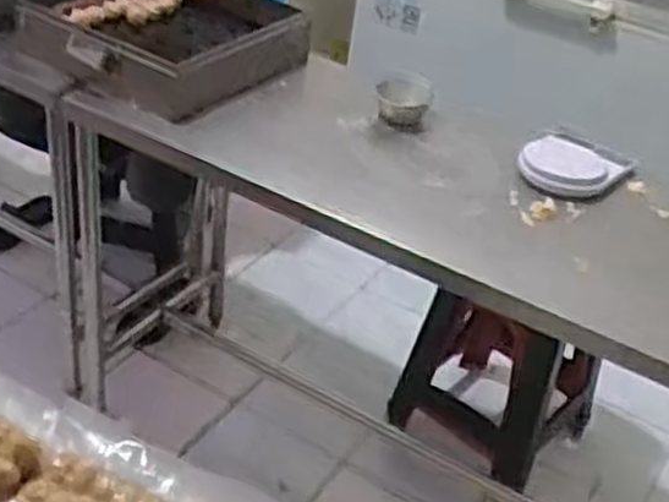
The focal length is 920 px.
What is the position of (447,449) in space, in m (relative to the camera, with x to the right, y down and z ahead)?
(0.251, 0.445, 2.046)

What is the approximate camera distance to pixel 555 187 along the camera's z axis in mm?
1526

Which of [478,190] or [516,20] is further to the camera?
[516,20]

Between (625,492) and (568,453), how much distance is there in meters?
0.150

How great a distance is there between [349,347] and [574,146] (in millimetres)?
947

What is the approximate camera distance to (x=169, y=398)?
2.122m

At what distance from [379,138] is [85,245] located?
2.123 ft

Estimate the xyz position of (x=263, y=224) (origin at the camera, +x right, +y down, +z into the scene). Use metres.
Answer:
(-0.194, -0.071, 2.498)

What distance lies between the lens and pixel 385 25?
263.3cm

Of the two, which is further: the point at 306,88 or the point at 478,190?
the point at 306,88

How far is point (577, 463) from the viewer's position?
2149mm

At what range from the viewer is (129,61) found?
157.1cm

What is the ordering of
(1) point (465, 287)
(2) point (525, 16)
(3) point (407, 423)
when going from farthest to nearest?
(2) point (525, 16) > (3) point (407, 423) > (1) point (465, 287)

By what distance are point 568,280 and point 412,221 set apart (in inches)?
9.83

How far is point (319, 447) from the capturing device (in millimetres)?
2116

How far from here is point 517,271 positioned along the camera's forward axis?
140.4 centimetres

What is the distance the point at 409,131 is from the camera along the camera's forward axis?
1662mm

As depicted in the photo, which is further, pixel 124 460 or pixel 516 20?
pixel 516 20

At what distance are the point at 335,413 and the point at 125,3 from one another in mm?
1021

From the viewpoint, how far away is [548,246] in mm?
1424

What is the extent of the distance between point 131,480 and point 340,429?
1295 millimetres

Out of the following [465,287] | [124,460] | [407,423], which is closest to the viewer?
[124,460]

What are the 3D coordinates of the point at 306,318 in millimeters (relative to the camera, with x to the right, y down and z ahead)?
(-77, 185, 2494)
